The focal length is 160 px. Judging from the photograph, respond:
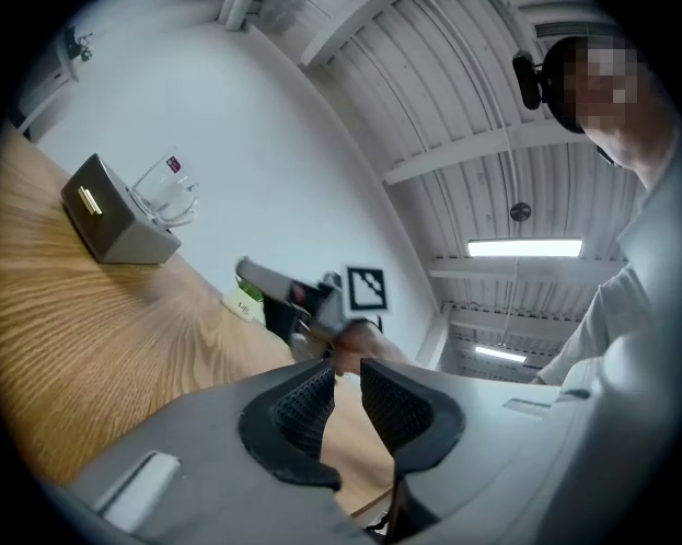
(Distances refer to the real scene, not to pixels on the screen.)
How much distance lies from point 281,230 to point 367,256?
0.974 metres

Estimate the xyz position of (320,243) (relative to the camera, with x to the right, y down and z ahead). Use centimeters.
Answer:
(-19.0, -26.6, 148.9)

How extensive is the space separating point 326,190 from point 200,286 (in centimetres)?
138.5

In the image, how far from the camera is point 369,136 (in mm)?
1683

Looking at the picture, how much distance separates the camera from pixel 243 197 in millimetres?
1081

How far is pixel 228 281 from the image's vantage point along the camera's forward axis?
1.059 m

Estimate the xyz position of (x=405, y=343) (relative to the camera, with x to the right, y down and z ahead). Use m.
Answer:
(1.041, 1.145, 2.451)

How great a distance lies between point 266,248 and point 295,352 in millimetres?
1194

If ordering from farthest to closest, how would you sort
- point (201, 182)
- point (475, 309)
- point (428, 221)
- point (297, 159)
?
point (475, 309) → point (428, 221) → point (297, 159) → point (201, 182)

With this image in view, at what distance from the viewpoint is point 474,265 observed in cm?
209.9

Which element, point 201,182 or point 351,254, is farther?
point 351,254

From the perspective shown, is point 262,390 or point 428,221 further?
point 428,221

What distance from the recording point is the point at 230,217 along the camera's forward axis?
3.414 feet

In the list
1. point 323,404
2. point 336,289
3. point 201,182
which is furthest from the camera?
point 201,182

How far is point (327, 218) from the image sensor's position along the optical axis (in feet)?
4.979

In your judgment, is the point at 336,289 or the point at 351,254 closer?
the point at 336,289

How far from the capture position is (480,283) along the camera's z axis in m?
2.452

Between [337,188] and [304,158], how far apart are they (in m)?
0.437

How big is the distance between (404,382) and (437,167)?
202.0 cm

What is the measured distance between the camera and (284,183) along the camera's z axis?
4.119 feet

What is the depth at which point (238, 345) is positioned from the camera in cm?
27.5

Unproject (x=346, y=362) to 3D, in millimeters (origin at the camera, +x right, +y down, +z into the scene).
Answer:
(7, 113, 191)

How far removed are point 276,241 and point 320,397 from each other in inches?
51.92
